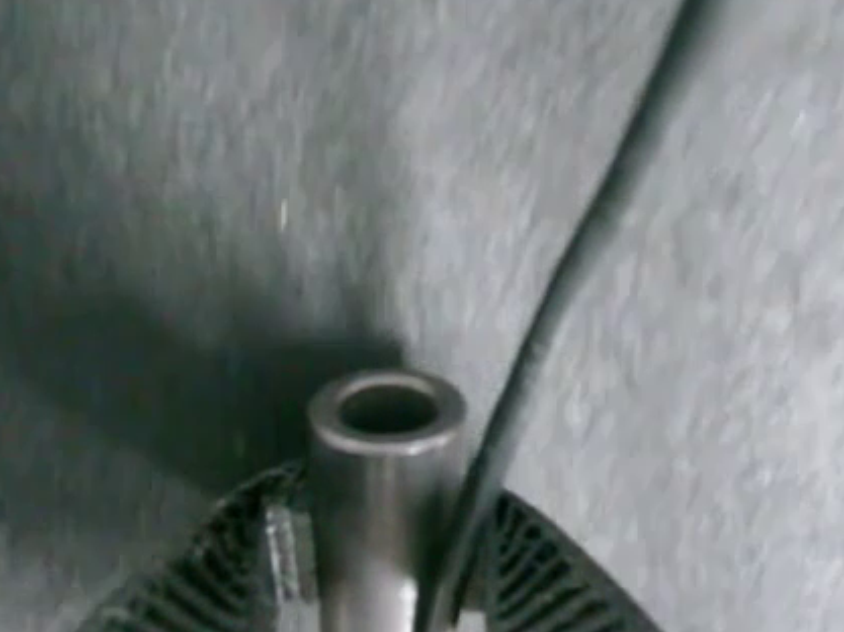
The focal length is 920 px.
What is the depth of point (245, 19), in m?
0.115
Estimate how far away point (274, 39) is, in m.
0.115
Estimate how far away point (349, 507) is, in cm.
10.8
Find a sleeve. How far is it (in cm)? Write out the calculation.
Position in the image: (373, 566)
Opposite edges: (314, 525), (446, 525)
Span in pixels = 446 - 314 = 132 px
True span ~ 1.6 cm
Distance from the camera = focal length * true span / span in pixels = 920 * 1.6 / 132 = 11.2 cm
